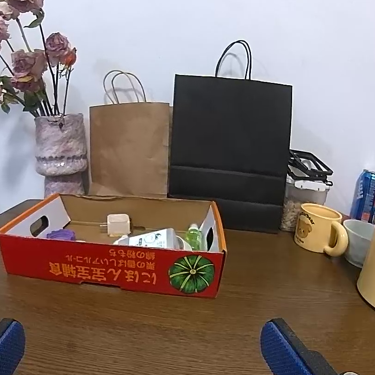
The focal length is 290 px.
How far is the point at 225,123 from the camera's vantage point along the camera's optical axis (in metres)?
0.583

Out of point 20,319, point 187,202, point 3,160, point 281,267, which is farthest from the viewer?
point 3,160

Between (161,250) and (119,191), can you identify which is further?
(119,191)

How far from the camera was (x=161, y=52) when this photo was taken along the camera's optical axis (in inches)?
25.79

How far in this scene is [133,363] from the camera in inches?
9.34

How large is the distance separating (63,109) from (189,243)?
499mm

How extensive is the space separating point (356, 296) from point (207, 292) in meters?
0.257

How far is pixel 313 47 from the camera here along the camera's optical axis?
0.619m

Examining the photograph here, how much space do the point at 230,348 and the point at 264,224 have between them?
37.3 centimetres

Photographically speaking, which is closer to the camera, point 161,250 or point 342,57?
point 161,250

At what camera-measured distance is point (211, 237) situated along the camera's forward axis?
45.8 cm

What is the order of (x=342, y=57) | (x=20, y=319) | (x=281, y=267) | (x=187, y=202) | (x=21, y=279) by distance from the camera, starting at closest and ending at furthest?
1. (x=20, y=319)
2. (x=21, y=279)
3. (x=281, y=267)
4. (x=187, y=202)
5. (x=342, y=57)

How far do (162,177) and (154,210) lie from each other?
4.51 inches

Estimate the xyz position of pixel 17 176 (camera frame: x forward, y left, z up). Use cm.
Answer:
(76.3, 51.4, 5.0)

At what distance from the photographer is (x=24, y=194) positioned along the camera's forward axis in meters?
0.774

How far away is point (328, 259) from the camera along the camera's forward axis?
0.505m

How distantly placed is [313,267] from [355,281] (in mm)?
85

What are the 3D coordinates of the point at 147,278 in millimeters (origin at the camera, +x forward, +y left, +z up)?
(353, 51, -118)

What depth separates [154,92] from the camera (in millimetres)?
682

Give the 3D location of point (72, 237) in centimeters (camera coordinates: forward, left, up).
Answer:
(46.6, 20.1, -8.4)

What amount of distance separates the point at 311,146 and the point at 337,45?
0.294 metres

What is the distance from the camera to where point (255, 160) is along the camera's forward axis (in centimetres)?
59.0

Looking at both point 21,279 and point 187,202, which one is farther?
point 187,202
